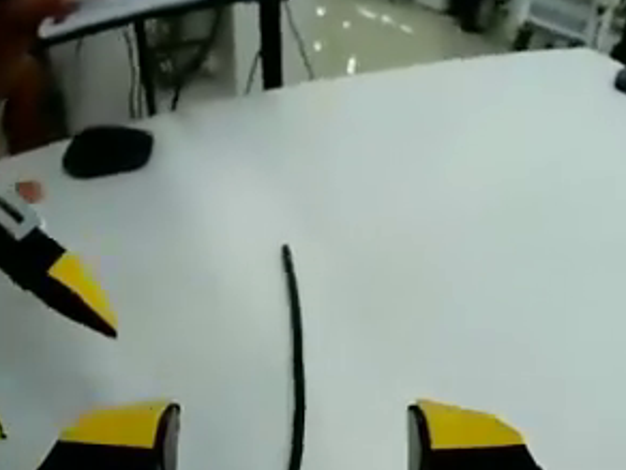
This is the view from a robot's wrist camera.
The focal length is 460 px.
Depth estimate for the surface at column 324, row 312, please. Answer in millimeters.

~313mm

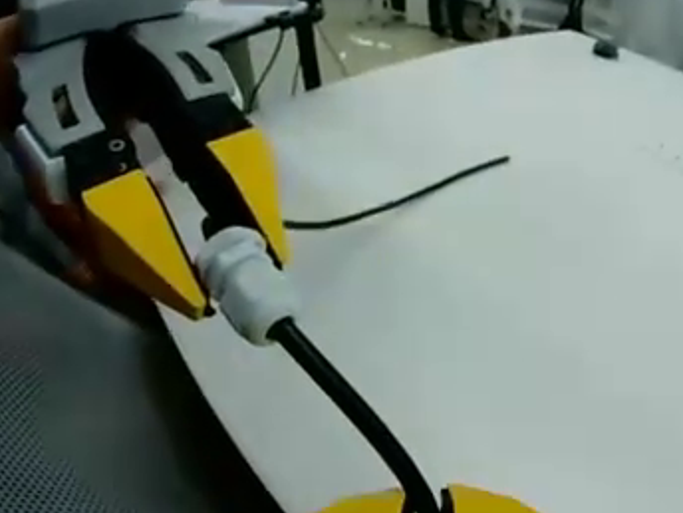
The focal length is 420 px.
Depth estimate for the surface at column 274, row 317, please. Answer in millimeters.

~106mm

